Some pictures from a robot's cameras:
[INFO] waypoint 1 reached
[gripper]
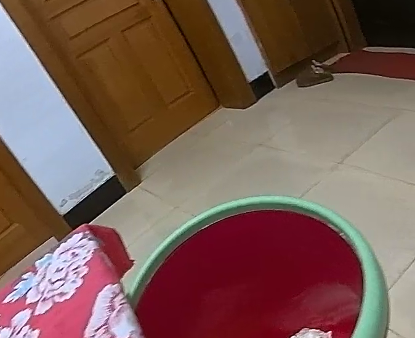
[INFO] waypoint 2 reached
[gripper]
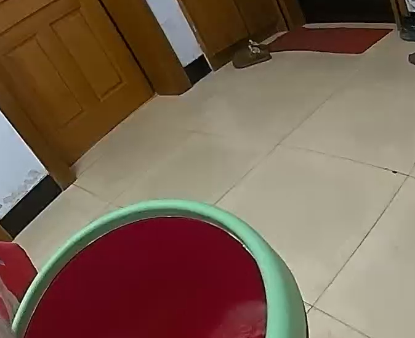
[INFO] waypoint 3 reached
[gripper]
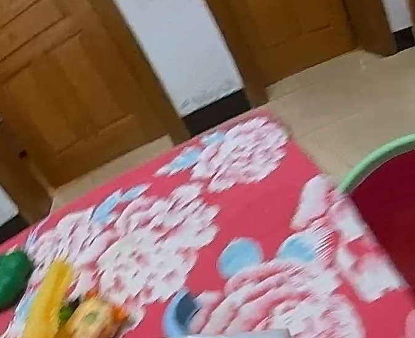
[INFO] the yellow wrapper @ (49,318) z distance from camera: 0.23 meters
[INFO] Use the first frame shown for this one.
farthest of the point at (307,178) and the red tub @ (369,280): the point at (307,178)
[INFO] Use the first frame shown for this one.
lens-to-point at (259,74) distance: 2.37 meters
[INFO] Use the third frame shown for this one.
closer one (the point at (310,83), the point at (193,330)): the point at (193,330)
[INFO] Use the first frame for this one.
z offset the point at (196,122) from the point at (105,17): 0.42 meters
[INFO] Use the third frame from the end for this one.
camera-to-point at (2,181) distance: 1.83 meters
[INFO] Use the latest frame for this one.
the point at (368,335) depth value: 0.17 meters
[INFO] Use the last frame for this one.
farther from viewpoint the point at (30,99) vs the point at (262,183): the point at (30,99)
